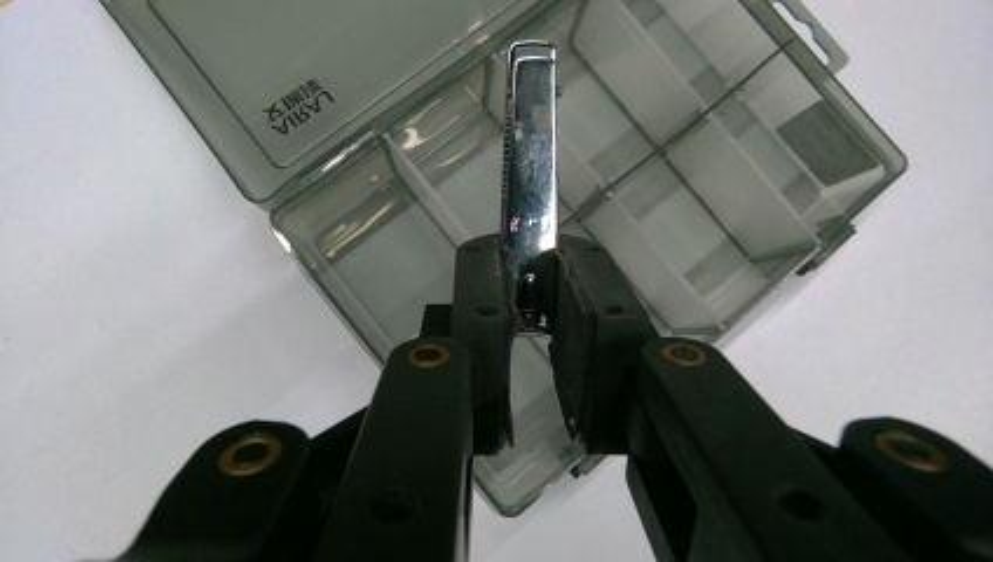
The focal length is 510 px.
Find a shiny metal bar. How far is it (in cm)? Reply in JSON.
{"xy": [528, 228], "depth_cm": 11.7}
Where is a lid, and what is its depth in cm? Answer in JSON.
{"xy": [279, 94], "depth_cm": 19.9}
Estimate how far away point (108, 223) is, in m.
0.203
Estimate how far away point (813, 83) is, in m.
0.195
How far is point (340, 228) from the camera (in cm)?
20.9
